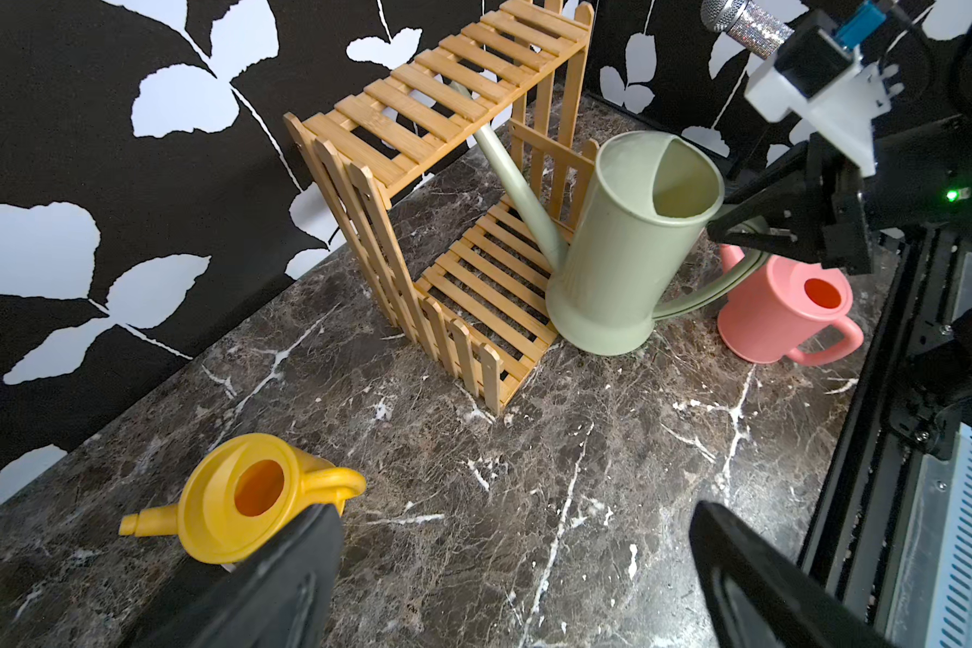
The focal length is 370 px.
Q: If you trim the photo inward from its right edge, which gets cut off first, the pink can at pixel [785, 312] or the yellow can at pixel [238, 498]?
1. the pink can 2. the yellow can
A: 1.
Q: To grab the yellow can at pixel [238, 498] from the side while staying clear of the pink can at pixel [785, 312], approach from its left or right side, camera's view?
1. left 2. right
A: 1.
